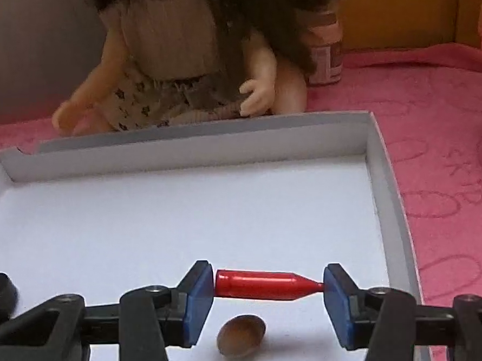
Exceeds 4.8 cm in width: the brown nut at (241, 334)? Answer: no
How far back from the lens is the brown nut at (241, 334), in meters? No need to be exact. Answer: 0.17
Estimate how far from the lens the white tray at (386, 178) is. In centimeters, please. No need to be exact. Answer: 21
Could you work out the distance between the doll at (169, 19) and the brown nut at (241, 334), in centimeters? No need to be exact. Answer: 23
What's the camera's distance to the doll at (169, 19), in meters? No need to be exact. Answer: 0.28
